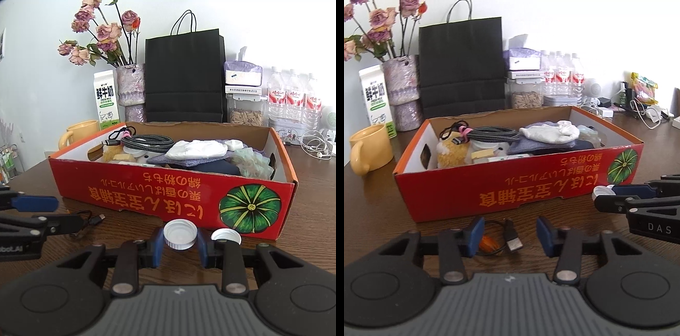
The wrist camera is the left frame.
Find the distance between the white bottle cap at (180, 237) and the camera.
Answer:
13.4 cm
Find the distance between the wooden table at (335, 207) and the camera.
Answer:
19.9 cm
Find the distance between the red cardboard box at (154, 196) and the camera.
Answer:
20.2 cm
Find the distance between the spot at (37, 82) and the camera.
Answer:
96.9 cm
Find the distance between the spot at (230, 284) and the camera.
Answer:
5.4 cm
